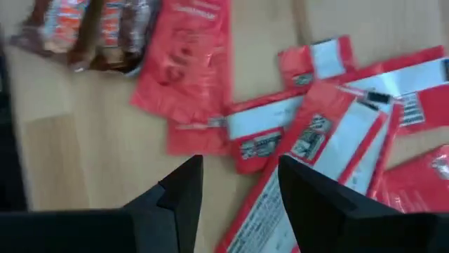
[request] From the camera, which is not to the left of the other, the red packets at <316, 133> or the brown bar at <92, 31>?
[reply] the red packets
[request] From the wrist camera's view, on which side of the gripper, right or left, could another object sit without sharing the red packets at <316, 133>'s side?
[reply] left
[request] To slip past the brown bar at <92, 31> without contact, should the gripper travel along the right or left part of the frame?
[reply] right
